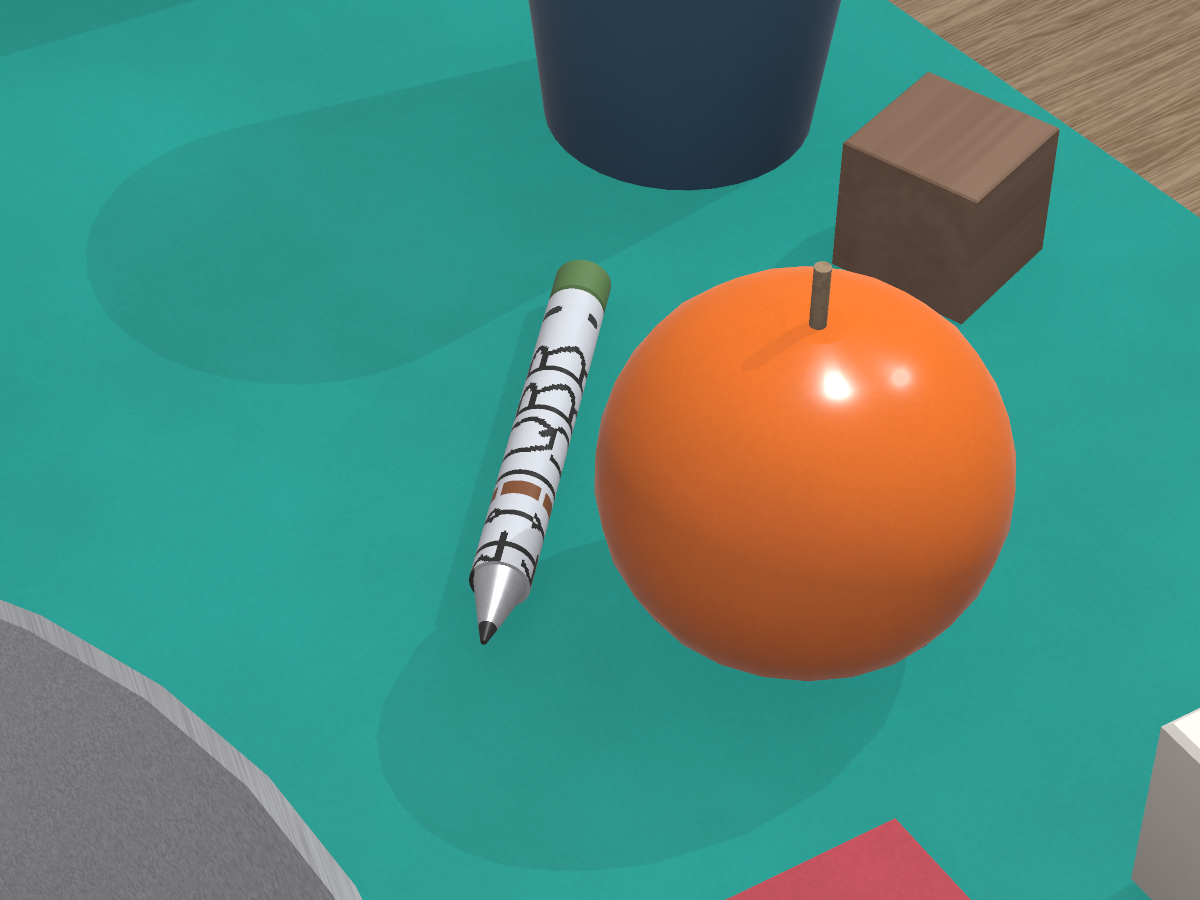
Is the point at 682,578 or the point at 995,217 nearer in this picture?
the point at 682,578

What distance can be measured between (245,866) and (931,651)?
0.127 m

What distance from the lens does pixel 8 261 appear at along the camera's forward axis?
1.833 feet

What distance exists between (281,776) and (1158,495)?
14.6cm

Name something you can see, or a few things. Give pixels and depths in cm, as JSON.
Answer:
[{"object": "cube", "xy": [944, 195], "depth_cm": 53.9}]

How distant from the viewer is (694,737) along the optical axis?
48.1 centimetres

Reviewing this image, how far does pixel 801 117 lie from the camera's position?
580mm

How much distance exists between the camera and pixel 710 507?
0.457m

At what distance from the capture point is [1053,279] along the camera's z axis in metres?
0.562

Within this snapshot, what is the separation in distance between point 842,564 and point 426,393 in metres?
0.104

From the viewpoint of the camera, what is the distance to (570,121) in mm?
578

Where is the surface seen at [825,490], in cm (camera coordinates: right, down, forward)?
(3.0, 0.5, 45.3)

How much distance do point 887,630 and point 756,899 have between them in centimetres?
4.1

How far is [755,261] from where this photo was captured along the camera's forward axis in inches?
22.20

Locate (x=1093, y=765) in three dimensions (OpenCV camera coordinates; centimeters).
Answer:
(7.1, 4.5, 47.9)

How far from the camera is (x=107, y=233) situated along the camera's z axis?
56.5 cm

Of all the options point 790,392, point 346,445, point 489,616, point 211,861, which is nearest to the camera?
point 211,861

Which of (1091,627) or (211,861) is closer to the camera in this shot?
(211,861)
